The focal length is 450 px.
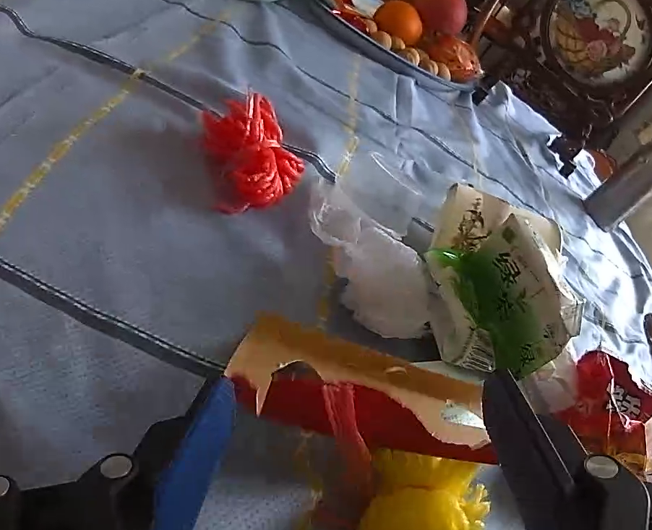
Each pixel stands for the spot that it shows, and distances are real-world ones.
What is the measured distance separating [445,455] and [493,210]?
0.623ft

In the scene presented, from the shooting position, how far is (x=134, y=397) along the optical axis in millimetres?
148

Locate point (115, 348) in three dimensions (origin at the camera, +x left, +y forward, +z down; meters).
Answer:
(0.081, 0.156, 0.032)

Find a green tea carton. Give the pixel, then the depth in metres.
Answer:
(502, 286), 0.239 metres

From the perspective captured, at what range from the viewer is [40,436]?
119mm

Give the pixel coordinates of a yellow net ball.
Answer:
(416,514)

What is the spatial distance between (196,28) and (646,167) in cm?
65.3

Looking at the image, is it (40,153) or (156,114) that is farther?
(156,114)

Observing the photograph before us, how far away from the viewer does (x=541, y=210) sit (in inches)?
19.65

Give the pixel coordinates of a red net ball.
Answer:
(251, 155)

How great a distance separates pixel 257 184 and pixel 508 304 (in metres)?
0.15

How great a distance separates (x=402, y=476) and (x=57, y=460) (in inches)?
4.64

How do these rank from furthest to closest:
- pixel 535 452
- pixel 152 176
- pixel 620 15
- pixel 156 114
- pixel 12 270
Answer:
pixel 620 15 > pixel 156 114 > pixel 152 176 > pixel 12 270 > pixel 535 452

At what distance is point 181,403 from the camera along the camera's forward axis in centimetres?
15.6

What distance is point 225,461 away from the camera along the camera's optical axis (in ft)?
0.47

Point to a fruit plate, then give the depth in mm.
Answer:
(402, 40), 544 mm

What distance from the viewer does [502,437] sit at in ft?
0.30

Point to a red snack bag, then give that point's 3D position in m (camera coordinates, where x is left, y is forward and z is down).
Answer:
(611,409), at (-0.165, 0.211, 0.085)

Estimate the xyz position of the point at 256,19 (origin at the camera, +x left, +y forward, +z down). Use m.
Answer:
(0.077, 0.415, -0.258)

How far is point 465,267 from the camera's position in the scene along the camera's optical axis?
0.849ft

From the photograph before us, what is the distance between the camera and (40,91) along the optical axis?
20.7cm

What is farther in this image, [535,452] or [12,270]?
[12,270]
